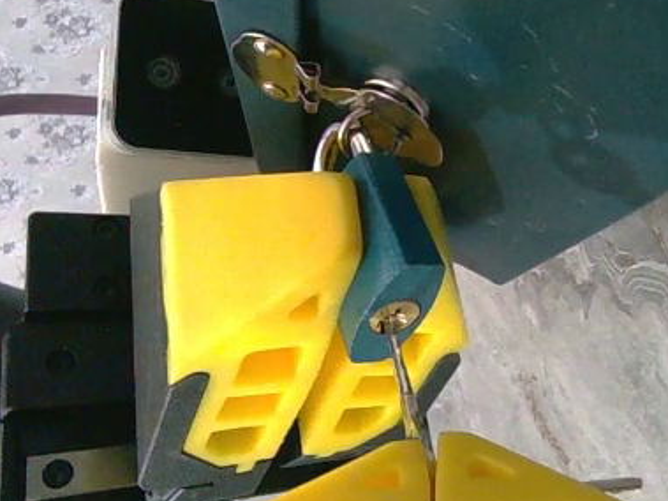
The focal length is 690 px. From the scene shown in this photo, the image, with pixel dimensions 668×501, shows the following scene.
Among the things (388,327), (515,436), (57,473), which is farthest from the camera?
(515,436)

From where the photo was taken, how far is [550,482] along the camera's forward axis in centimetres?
7.6

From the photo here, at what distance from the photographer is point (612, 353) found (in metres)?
0.246

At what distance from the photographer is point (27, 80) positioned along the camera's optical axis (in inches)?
29.08

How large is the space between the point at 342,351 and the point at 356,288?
16mm

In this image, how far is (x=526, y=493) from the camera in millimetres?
74

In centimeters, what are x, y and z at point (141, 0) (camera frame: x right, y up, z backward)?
(-4.7, 6.2, -17.3)

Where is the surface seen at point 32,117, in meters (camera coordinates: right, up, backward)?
(-0.304, 0.137, -0.736)

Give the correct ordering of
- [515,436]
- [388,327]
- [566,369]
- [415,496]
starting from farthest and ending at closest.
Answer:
[515,436], [566,369], [388,327], [415,496]

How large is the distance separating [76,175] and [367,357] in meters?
0.683

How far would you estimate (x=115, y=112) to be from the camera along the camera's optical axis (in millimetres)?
168

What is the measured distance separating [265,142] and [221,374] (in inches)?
1.98

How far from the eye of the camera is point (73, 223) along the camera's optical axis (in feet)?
0.566

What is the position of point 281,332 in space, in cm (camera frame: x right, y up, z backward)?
(-0.8, -1.2, -10.7)

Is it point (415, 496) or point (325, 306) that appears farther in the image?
point (325, 306)

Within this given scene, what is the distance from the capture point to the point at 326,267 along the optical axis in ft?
0.339

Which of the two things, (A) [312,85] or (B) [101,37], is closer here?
(A) [312,85]

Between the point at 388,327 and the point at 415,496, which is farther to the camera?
the point at 388,327

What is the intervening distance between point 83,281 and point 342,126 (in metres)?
0.083

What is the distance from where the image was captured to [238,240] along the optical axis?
106mm

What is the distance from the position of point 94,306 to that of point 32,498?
0.135 feet

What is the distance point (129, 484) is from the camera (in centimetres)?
15.8

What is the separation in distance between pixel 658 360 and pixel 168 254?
170mm
